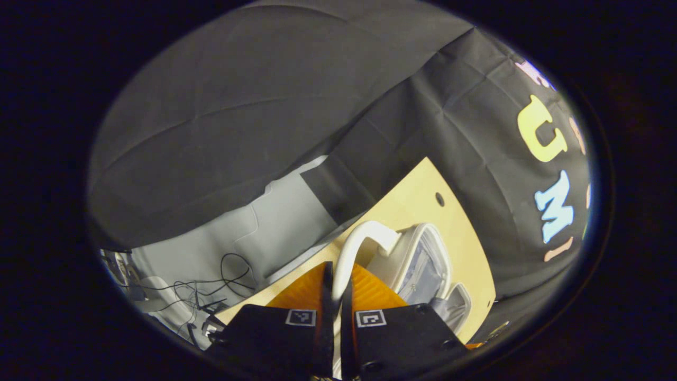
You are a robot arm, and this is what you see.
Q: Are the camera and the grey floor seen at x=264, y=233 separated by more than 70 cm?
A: Yes.
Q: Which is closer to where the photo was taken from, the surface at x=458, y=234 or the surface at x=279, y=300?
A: The surface at x=279, y=300.
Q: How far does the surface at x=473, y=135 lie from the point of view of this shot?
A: 59.1 cm.
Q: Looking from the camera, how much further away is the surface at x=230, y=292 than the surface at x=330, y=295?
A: 65.6 cm.
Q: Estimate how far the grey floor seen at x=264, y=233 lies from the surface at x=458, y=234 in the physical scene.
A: 112.0 cm.
